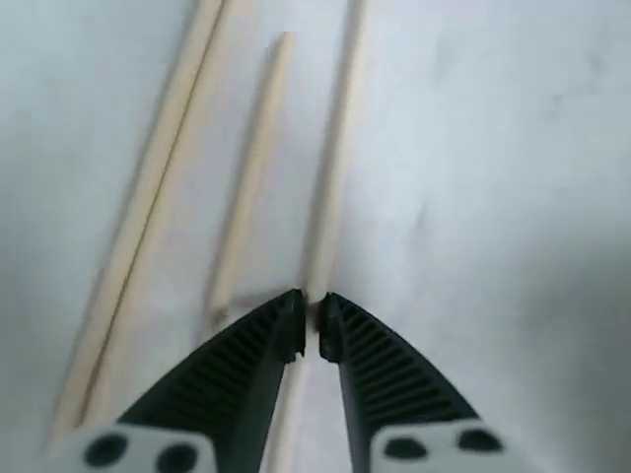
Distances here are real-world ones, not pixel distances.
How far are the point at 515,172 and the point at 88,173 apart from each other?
13.5 cm

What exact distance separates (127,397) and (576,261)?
156mm

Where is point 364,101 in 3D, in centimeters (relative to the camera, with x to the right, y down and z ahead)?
(1.7, -4.0, 14.0)

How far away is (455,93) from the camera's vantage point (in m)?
0.139

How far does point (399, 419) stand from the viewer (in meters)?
0.085

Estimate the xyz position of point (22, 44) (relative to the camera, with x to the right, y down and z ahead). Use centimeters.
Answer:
(-8.8, -5.7, 13.7)

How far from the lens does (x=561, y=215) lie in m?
0.143

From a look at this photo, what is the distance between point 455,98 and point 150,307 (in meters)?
0.120

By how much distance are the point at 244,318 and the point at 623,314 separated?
0.123m

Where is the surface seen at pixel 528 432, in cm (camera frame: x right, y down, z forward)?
(7.4, 6.8, 15.2)

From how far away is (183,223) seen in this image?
14.6 cm

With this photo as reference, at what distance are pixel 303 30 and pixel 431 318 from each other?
3.96 inches

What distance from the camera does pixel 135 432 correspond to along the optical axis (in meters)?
0.079

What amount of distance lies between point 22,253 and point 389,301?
122 millimetres

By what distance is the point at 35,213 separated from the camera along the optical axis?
145 millimetres

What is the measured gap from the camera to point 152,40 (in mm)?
136

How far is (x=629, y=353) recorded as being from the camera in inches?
5.81

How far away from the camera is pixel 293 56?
13.9 centimetres
